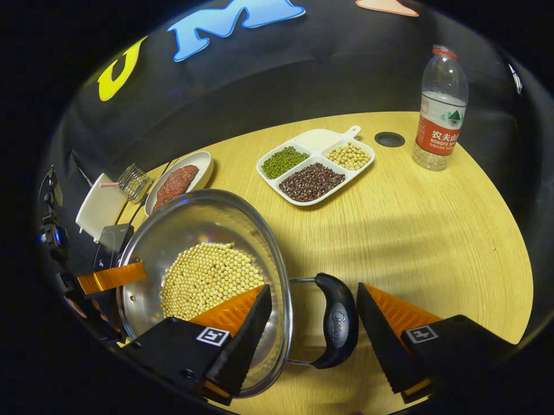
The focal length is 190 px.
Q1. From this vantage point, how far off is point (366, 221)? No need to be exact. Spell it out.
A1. One hundred ninety-three millimetres

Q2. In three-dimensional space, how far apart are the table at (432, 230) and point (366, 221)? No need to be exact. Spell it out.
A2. Eighty-one millimetres

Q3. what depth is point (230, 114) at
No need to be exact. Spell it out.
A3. Four hundred fifty-two millimetres

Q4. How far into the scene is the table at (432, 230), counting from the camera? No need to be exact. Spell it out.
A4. One hundred forty-nine millimetres

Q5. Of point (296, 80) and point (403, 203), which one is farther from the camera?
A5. Point (296, 80)

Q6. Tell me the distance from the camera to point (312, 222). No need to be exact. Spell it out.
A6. Two hundred twenty-one millimetres

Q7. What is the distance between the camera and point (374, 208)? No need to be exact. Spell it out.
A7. Two hundred millimetres

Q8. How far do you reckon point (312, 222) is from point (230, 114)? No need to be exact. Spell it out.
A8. Four hundred thirty millimetres

